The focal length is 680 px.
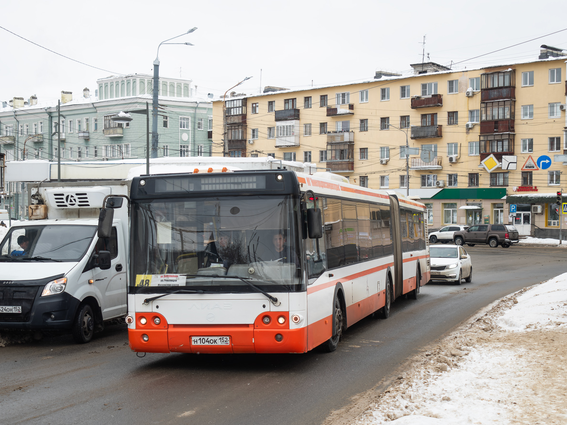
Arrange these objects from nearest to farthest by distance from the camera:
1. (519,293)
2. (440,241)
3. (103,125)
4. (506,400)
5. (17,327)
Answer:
(506,400) → (17,327) → (519,293) → (440,241) → (103,125)

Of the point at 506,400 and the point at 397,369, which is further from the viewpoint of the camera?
the point at 397,369

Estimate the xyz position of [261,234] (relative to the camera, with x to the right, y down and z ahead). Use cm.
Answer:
(-27, 27, 836)

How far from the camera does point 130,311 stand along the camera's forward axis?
28.1 feet

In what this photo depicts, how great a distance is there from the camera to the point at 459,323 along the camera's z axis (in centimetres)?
1351

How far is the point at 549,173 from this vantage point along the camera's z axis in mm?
63025

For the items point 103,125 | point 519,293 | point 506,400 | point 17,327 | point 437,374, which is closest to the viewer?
point 506,400

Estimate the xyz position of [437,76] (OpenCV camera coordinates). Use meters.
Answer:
(15.39, -13.57, 68.27)

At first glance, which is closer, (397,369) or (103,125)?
(397,369)

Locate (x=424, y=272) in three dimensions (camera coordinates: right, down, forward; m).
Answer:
(4.09, 1.76, 19.82)

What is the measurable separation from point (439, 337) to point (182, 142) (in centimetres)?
6338

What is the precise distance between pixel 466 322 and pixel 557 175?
53723 mm

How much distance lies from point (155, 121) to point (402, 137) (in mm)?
51697

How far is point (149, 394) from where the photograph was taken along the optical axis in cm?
749

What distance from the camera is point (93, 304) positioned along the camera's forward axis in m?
11.6

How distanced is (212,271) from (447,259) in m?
17.2

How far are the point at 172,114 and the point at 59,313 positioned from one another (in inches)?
2479

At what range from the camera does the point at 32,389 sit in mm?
7696

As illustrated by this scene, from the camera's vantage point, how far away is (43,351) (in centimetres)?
1039

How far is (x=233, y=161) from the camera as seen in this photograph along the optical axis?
19.0 meters

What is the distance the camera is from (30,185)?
12421 millimetres

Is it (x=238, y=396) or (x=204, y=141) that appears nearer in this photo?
(x=238, y=396)

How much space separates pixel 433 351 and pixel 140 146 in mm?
62493
